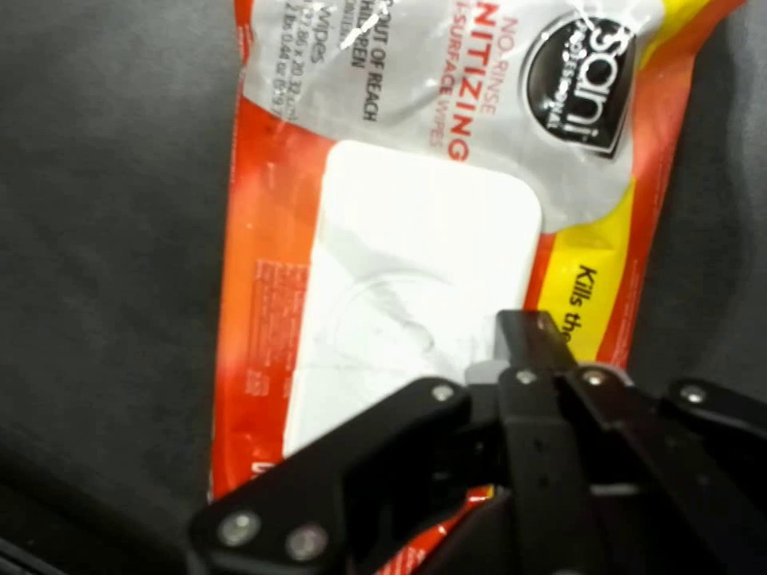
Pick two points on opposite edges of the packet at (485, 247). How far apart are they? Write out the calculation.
Physical size ≈ 12.9 cm
Edge pixels: (225, 247), (649, 247)
Size in the image = 649 - 225 = 424 px
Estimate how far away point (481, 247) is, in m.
0.174
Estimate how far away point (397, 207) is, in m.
0.175
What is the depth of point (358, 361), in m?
0.184
